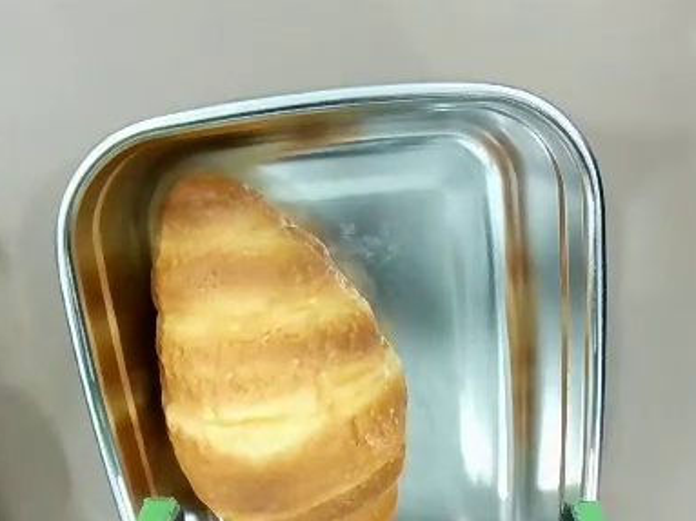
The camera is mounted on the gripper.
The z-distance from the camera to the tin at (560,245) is 16.2 cm.
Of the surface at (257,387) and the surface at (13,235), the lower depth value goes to the surface at (257,387).
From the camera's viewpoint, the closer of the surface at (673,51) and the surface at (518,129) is the surface at (518,129).
